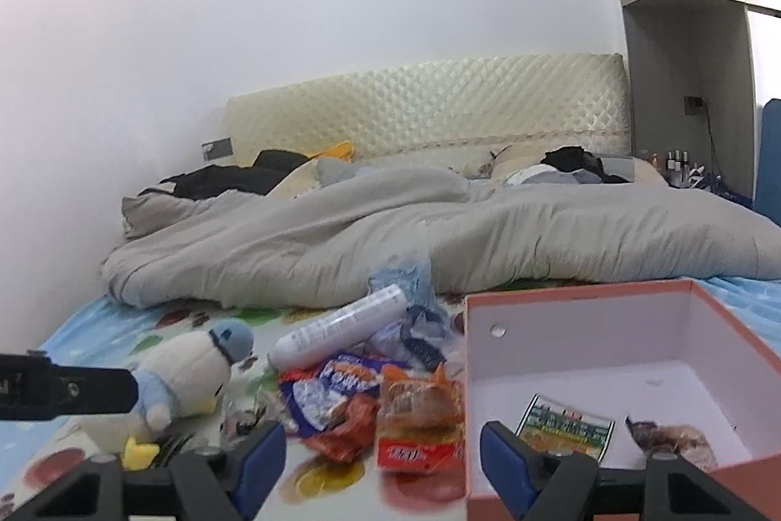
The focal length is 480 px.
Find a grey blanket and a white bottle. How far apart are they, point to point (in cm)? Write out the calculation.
Grey blanket: at (238, 250), depth ≈ 88.7 cm
White bottle: at (348, 326), depth ≈ 68.5 cm
Offset in the image plane ≈ 26.9 cm
Depth offset = 88.7 - 68.5 = 20.2 cm
Distance = √(offset in the image plane² + depth offset²) = √(26.9² + 20.2²) = 33.6 cm
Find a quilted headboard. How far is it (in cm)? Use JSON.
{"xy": [434, 111], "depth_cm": 190.0}
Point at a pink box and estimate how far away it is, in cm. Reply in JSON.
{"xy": [659, 352], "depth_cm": 55.7}
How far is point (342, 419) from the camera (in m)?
0.553
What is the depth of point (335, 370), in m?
0.622
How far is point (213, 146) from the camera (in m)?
2.168
